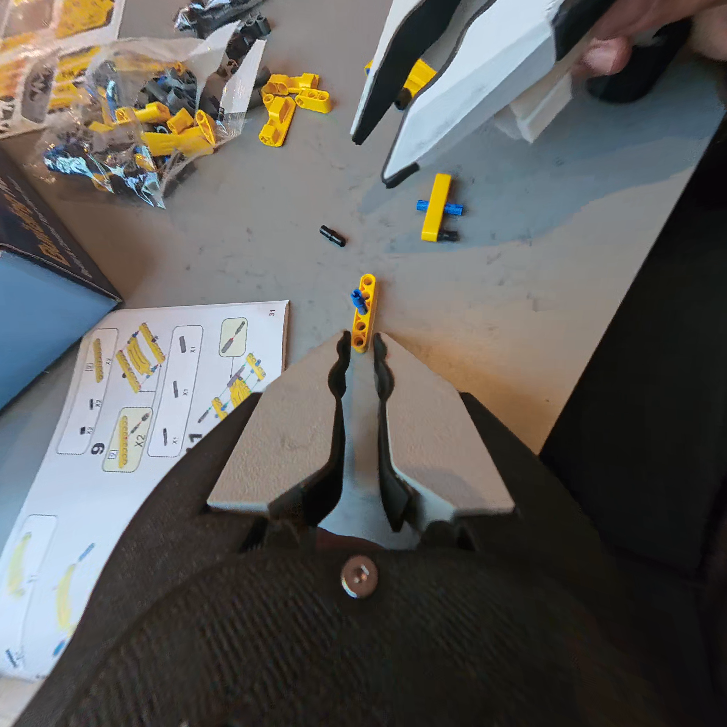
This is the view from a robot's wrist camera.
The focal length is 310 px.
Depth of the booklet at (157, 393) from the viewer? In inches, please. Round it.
~6 inches
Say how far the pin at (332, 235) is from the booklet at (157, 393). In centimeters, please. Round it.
~13 centimeters
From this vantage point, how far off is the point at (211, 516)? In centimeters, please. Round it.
~6 centimeters
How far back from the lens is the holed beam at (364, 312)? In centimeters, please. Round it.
~15 centimeters
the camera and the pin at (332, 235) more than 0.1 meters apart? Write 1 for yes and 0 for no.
1
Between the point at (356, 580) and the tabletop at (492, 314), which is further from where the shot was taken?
the tabletop at (492, 314)
